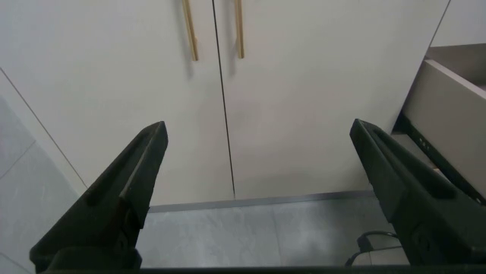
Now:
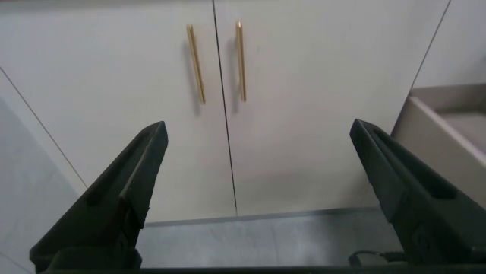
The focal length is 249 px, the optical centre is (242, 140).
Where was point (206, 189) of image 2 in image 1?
[201, 169]
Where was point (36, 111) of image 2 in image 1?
[8, 73]
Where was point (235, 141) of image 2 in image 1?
[233, 111]
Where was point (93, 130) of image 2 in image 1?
[74, 98]
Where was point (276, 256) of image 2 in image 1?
[277, 243]
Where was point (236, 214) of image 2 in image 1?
[234, 197]
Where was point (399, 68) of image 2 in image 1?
[415, 24]
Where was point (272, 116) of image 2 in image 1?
[274, 81]
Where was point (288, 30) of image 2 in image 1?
out of view
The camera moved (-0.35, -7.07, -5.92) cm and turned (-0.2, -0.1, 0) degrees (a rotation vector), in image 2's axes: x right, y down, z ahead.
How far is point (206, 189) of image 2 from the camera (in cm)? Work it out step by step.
Match in image 1: (201, 169)
Lens distortion: small
With the camera's turn undone = (201, 169) rotated by (0.2, 0.1, 0) degrees = (201, 168)
Parallax in y = 168 - 189 = -21 px
Pixels from centre = 168 - 140 = 28 px
Depth = (focal length · move down - pixels from centre · move ahead) / parallax = (249 · (-7.07) - 28 · (-5.92)) / (-21) = (-1760.43 - (-165.76)) / (-21) = -1594.67 / (-21) = 75.9 cm
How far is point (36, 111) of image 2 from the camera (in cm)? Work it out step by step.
Match in image 1: (8, 73)
Lens distortion: small
With the camera's turn undone = (8, 73) rotated by (0.2, 0.1, 0) degrees = (9, 72)
Parallax in y = 72 - 111 = -39 px
Pixels from centre = 72 - 140 = -68 px
Depth = (focal length · move down - pixels from centre · move ahead) / parallax = (249 · (-7.07) - (-68) · (-5.92)) / (-39) = (-1760.43 - 402.56) / (-39) = -2162.99 / (-39) = 55.5 cm
